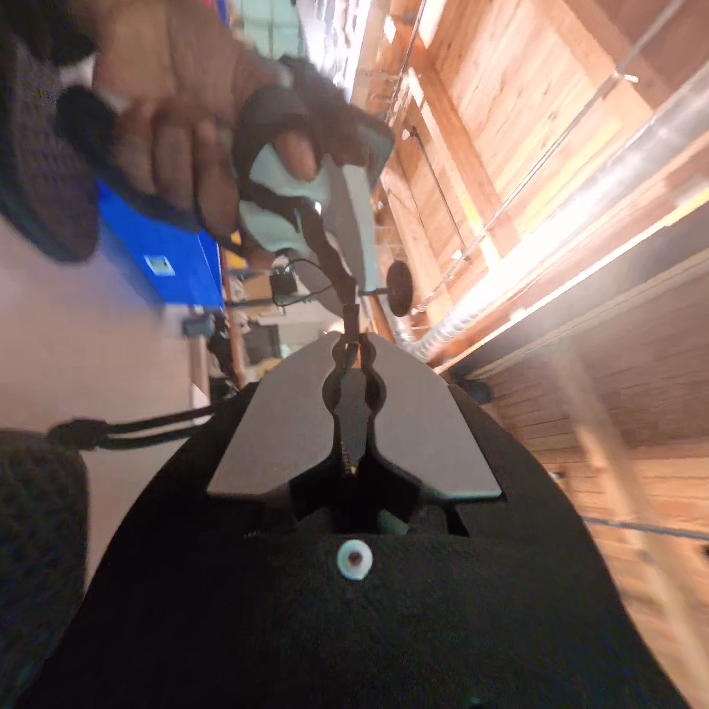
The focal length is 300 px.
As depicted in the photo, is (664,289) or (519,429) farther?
(519,429)

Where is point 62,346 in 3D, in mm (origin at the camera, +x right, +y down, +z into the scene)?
(-266, -7, 271)

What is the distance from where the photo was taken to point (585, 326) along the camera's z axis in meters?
2.401

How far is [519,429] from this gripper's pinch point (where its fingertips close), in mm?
3757

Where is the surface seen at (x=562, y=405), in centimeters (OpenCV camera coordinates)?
(193.8, 47.7, 277.5)

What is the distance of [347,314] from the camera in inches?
5.57

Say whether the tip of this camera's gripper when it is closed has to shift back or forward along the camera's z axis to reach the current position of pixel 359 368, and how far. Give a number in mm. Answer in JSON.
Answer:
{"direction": "forward", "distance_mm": 809}

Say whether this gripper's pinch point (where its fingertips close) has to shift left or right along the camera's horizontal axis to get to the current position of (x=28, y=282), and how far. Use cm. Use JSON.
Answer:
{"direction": "left", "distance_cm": 26.3}

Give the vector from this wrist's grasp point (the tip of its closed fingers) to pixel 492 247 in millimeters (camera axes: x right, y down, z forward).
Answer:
(1306, -1010, 2679)

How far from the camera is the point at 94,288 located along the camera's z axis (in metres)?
0.337

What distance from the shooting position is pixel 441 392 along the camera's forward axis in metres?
0.092

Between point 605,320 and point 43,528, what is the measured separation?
3.069 metres

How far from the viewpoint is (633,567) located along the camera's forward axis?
94.27 inches

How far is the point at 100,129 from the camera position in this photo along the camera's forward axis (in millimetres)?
126

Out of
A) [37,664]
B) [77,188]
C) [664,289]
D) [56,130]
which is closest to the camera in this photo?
[37,664]

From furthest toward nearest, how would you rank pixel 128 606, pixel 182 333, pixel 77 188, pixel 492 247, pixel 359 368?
pixel 492 247, pixel 359 368, pixel 182 333, pixel 77 188, pixel 128 606

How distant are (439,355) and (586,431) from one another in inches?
83.16

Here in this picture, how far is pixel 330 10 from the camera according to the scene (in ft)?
16.153

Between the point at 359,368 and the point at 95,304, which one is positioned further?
the point at 359,368

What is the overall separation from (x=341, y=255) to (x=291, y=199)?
1.71 inches

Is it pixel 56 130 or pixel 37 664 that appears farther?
pixel 56 130

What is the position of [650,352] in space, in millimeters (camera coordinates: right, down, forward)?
(2082, -17, 2092)

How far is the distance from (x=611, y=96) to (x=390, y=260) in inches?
113.82

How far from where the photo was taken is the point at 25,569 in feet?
0.585

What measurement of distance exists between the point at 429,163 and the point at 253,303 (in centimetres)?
367.6

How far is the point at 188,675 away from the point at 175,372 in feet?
2.126

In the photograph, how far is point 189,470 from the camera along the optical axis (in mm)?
68
